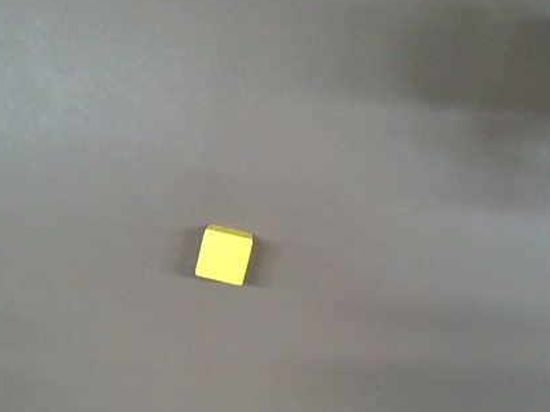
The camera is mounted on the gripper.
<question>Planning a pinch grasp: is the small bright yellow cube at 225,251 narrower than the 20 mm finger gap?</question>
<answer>no</answer>
